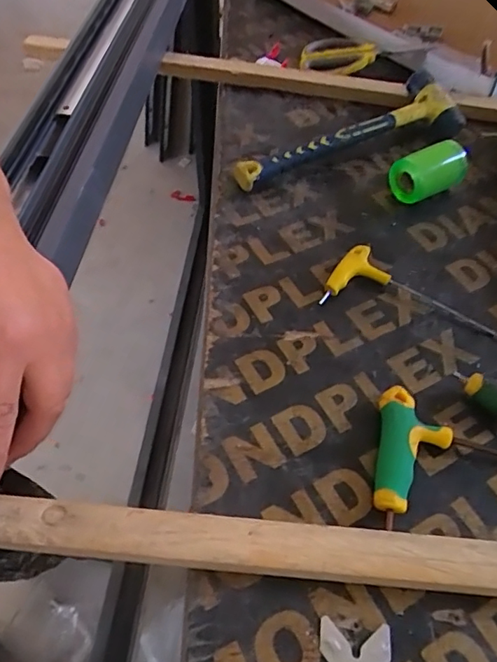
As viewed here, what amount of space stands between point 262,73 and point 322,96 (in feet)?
0.27

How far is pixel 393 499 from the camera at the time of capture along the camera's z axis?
0.31 m

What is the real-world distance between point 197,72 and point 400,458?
52.0 centimetres

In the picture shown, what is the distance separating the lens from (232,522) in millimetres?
297

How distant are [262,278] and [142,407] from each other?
3.021 feet

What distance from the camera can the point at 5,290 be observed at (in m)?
0.29

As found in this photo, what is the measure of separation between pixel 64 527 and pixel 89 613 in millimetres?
830

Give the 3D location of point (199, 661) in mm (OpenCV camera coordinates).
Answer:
(-26, 174, 270)

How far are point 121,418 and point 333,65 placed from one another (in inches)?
37.27

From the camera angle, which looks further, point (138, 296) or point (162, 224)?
point (162, 224)

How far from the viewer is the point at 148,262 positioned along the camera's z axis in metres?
1.58

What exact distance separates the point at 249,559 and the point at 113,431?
1.06 meters

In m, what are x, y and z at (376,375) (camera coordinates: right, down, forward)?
(0.096, 0.033, 0.384)

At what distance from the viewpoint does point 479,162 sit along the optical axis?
0.54m

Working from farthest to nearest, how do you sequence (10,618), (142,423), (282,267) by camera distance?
1. (142,423)
2. (10,618)
3. (282,267)

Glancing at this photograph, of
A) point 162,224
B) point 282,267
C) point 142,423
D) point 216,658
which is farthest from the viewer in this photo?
point 162,224

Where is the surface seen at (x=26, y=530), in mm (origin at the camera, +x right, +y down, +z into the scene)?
(-125, 112, 289)

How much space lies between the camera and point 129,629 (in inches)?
30.15

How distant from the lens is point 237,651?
0.27 m

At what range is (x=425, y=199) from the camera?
1.639ft

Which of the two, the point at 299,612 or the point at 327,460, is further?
the point at 327,460

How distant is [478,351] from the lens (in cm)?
39.8

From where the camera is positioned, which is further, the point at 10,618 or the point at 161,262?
the point at 161,262
